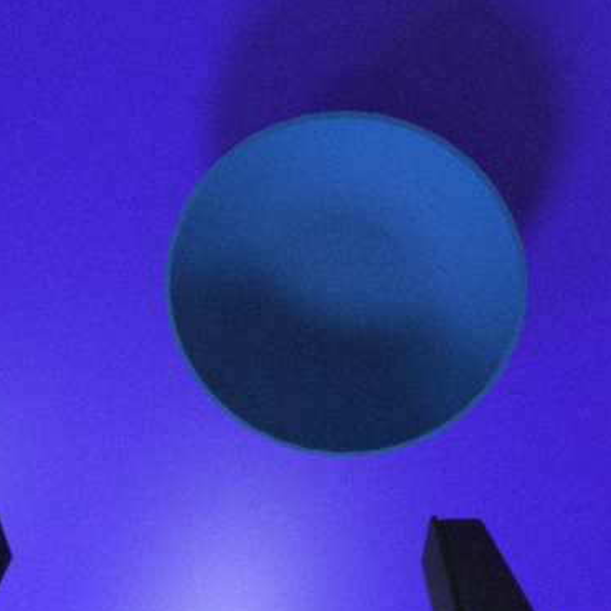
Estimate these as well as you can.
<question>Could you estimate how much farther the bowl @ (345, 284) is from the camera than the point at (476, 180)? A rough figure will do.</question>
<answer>roughly 6 centimetres</answer>
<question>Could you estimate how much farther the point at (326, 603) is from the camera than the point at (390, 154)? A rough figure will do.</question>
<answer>roughly 12 centimetres</answer>
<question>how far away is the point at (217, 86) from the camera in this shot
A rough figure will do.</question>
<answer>roughly 30 centimetres</answer>
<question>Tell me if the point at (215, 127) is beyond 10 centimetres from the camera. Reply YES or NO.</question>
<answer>YES</answer>
